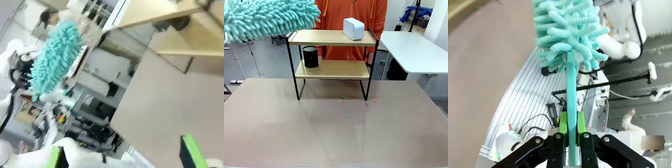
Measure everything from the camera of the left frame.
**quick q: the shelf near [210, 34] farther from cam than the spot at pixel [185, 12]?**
Yes

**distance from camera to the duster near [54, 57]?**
Roughly 548 millimetres

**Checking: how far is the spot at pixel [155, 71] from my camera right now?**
Roughly 1014 millimetres

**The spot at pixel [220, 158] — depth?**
Roughly 517 millimetres

